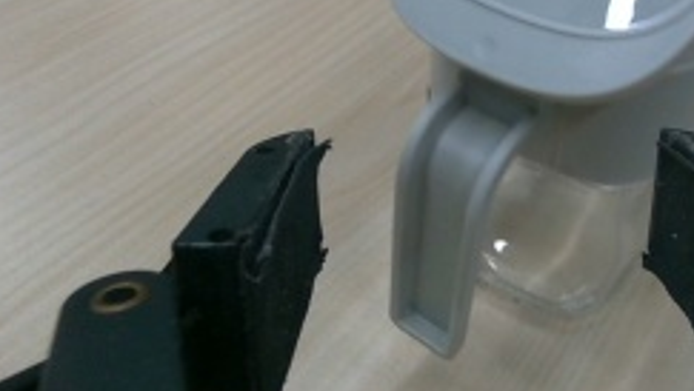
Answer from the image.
A gripper closing on the grey handle at column 472, row 127 needs an opening of about 0.022 metres.
